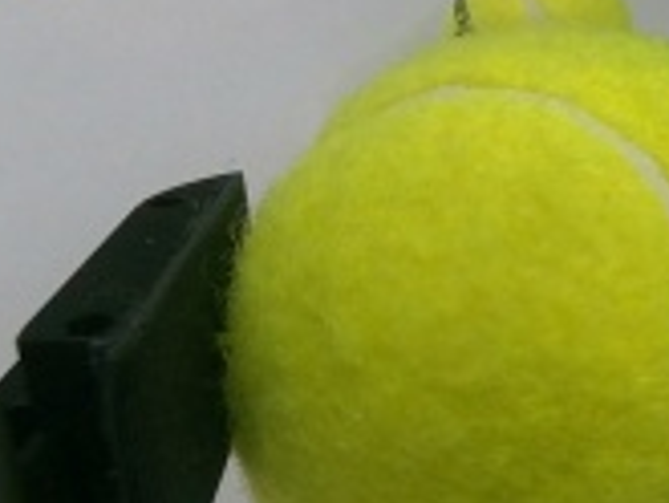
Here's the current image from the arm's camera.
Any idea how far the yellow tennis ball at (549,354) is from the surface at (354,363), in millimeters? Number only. 18
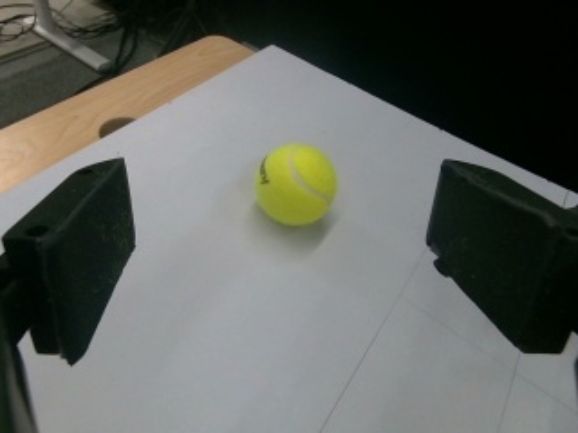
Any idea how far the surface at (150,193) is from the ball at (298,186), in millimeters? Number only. 133
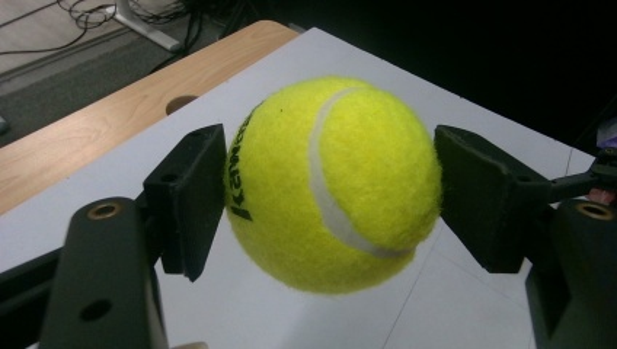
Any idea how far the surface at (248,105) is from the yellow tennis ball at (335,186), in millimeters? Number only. 316
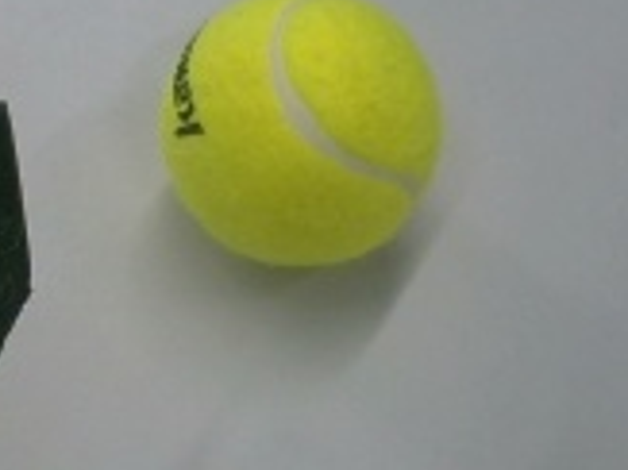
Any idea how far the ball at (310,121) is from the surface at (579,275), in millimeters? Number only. 107
